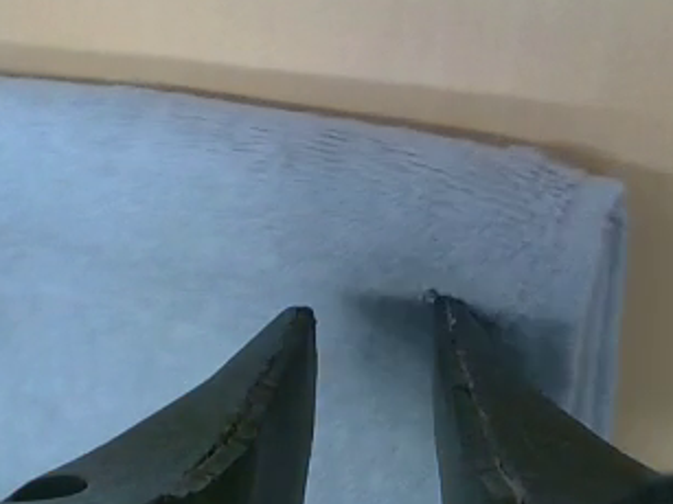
Prompt: How far from the camera would you say the spot at <281, 121> is? Reply in plain English.
Response: Roughly 6.4 in from the viewpoint.

Prompt: Out of the spot at <621, 388> and the spot at <196, 393>, which is closer in? Reply in plain English.
Response: Going with the spot at <196, 393>.

Prompt: Work out how far the spot at <283, 233> is from the camera's viewpoint. Reply in plain English.
Response: The camera is 6.5 in from the spot at <283, 233>.

Prompt: Please report the distance between the lens and the spot at <194, 327>. Reply in plain English.
Response: Roughly 7.2 in.

